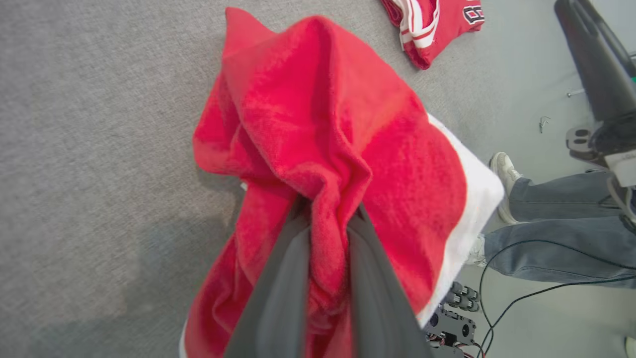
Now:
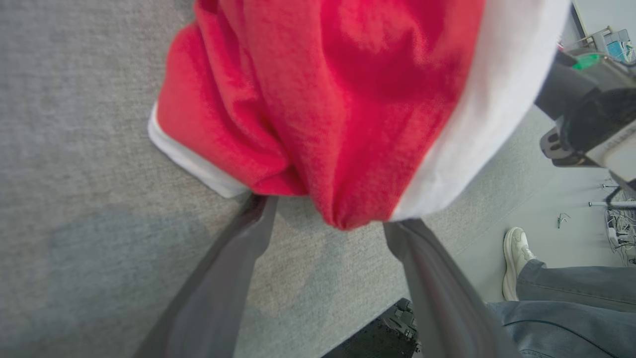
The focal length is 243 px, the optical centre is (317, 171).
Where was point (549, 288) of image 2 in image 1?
[537, 203]
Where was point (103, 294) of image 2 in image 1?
out of view
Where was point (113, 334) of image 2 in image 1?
out of view
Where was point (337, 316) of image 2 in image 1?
out of view
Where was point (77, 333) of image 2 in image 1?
out of view
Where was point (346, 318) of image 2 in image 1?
out of view
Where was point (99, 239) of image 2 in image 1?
out of view
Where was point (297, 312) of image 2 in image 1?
out of view
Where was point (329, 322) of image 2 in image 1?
out of view
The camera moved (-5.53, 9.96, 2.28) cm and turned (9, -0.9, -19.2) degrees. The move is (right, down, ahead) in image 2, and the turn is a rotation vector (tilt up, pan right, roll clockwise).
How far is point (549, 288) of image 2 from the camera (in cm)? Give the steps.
In image 1: (537, 203)
Lens distortion: too large to triangulate
Depth ~ 67.2 cm
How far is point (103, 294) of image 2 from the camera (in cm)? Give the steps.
In image 1: out of view, so can't triangulate
Depth ~ 6.9 cm
